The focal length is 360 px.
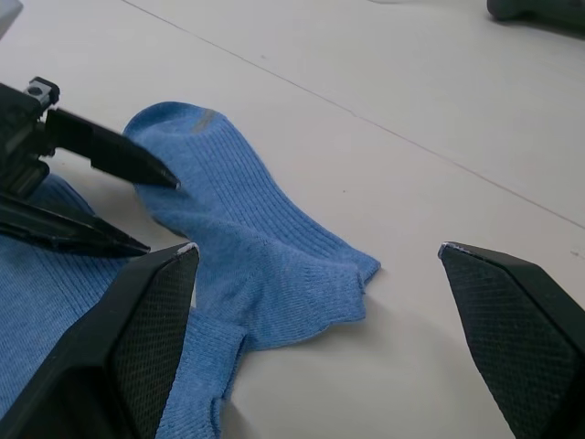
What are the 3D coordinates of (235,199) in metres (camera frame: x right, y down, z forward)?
(-0.033, -0.012, 0.214)

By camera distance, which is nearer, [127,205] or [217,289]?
[217,289]

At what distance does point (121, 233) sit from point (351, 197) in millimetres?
130

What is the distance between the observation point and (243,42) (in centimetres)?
35.4

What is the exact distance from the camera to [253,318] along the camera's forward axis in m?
0.165

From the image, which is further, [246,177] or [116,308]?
[246,177]

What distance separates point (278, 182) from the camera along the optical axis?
0.231 meters

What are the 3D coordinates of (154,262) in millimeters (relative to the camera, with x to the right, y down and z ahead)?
(-30, 9, 79)

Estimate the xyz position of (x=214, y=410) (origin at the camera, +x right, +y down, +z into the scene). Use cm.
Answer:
(-3.0, 7.4, 13.8)

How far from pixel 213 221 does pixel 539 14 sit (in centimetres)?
41.5

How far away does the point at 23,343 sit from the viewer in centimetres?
16.4

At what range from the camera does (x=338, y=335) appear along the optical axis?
16.2 cm

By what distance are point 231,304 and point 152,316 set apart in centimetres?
10.0

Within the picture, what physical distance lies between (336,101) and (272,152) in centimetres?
7.5

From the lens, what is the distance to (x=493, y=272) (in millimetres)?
77

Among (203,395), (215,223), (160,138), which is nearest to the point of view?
(203,395)

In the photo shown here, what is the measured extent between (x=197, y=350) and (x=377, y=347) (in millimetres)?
78

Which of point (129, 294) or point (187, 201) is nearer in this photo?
point (129, 294)

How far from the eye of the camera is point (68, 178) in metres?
0.238

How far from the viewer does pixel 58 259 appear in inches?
7.45

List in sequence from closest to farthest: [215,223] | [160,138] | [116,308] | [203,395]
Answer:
[116,308] < [203,395] < [215,223] < [160,138]

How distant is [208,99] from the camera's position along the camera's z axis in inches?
11.40

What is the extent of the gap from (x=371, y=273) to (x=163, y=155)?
154mm
